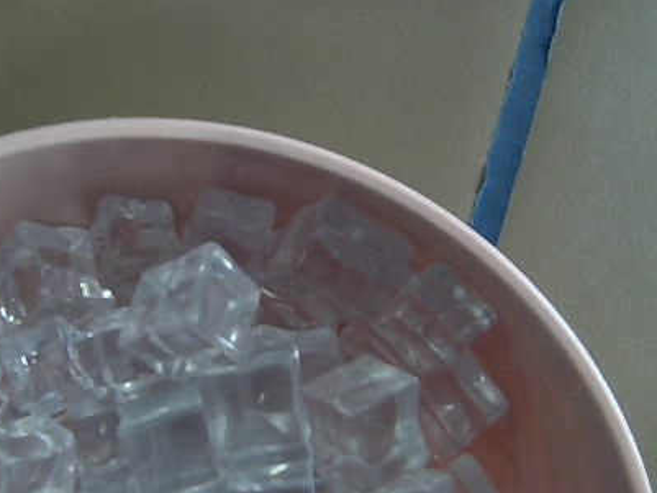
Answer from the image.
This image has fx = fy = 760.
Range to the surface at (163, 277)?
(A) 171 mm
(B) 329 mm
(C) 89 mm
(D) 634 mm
(A) 171 mm
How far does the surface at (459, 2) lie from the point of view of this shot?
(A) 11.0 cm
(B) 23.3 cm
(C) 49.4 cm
(B) 23.3 cm
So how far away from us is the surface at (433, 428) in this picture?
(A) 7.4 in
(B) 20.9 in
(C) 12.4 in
(A) 7.4 in
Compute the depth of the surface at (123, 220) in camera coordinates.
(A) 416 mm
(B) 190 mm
(B) 190 mm
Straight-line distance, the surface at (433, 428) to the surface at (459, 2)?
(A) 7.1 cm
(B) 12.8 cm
(B) 12.8 cm
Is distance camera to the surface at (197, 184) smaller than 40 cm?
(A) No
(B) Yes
(B) Yes
